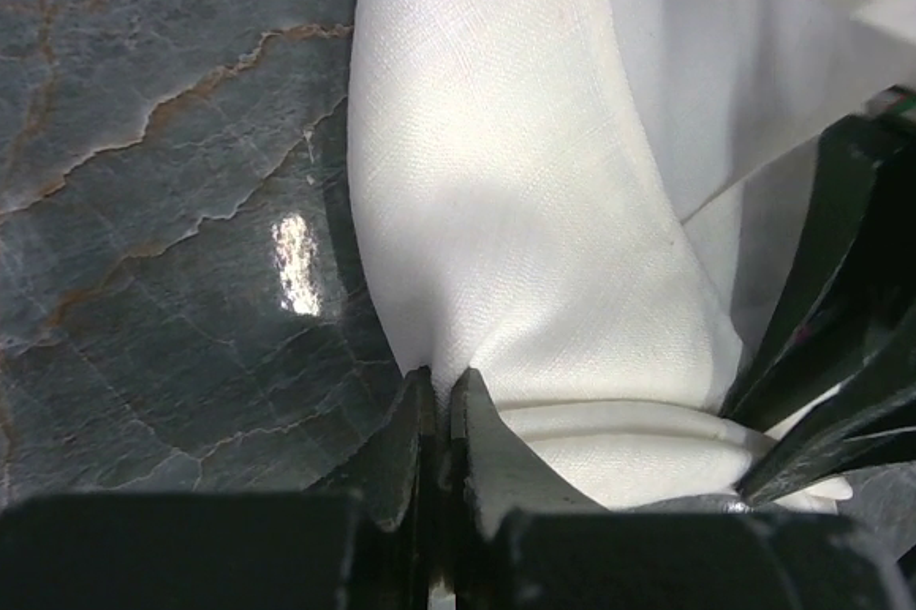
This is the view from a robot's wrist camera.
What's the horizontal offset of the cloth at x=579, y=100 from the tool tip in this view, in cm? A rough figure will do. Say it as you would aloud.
four centimetres to the right
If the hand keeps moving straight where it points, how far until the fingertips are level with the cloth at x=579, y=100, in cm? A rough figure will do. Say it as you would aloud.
seven centimetres
